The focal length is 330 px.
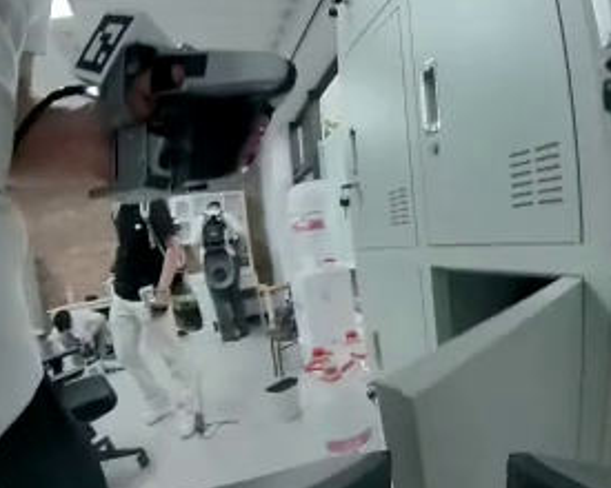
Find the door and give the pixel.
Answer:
(489,427)

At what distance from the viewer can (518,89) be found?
0.946 feet

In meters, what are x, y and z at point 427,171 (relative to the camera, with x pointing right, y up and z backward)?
(0.169, 0.109, -0.463)

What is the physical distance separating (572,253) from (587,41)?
0.200 meters

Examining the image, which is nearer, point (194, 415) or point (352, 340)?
point (352, 340)

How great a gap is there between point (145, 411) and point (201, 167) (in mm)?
2737

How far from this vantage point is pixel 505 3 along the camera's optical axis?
29.1 cm

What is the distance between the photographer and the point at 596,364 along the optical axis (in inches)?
8.32

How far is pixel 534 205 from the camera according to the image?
0.281m

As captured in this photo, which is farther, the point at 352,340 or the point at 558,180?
the point at 352,340

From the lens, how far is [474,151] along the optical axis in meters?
0.363

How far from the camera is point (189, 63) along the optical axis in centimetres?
24.5

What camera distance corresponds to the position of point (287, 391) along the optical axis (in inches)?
72.86

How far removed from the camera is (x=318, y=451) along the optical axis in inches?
47.71

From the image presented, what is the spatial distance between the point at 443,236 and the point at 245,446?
1.818 metres

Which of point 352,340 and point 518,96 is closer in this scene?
point 518,96

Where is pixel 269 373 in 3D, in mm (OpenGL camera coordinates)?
(-336, -1057, -2789)

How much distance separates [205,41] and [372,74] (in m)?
3.051
